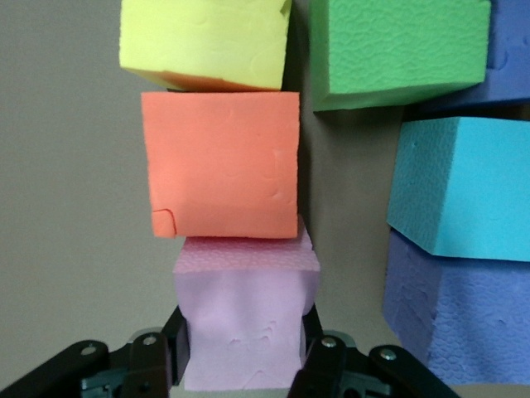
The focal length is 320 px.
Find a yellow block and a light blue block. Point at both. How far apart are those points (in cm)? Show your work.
Yellow block: pixel (185, 45), depth ~ 11.9 cm
Light blue block: pixel (460, 194), depth ~ 13.3 cm
Gap across the image ~ 12.5 cm
Depth gap = 13.3 - 11.9 = 1.4 cm
Straight-line distance = sqrt(gap across the image**2 + depth gap**2) = sqrt(12.5**2 + 1.4**2) = 12.6 cm
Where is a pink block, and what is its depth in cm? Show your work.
Location: (245, 290)
Edge pixels: (185, 316), (311, 304)
Apparent size = sqrt((311 - 185)**2 + (316 - 304)**2) = 127 px
Actual size ~ 5.2 cm
Depth = focal length * actual size / apparent size = 320 * 5.2 / 127 = 13.1 cm
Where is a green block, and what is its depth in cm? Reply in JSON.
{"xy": [382, 53], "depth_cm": 12.2}
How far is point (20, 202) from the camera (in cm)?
19.1
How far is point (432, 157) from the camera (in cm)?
14.6
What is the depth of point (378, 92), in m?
0.13
